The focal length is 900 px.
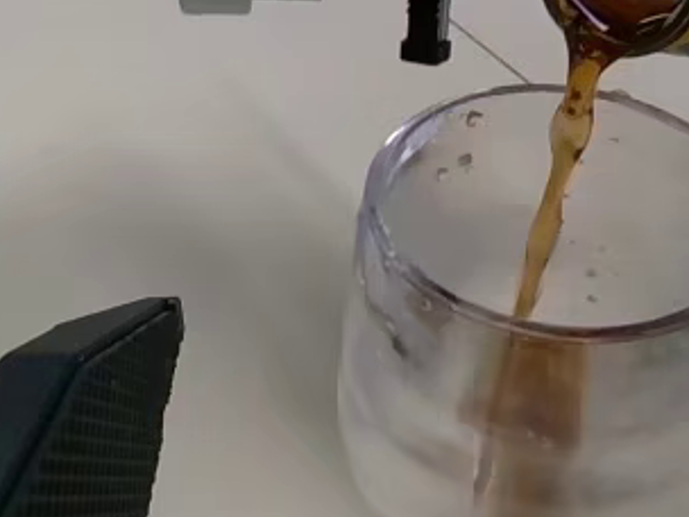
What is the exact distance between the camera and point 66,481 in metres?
0.072

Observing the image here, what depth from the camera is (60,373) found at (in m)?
0.075

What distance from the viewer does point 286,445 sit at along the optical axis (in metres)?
0.299

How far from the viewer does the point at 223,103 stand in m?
0.465

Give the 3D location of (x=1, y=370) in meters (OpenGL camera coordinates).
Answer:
(-0.030, -0.010, -0.079)

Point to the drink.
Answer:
[549,230]

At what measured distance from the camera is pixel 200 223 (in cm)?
38.9

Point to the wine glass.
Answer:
[549,354]

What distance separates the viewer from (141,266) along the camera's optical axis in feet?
1.201

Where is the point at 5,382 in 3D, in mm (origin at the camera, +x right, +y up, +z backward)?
(-28, -10, -76)

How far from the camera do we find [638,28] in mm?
135

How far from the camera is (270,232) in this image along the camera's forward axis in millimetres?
386
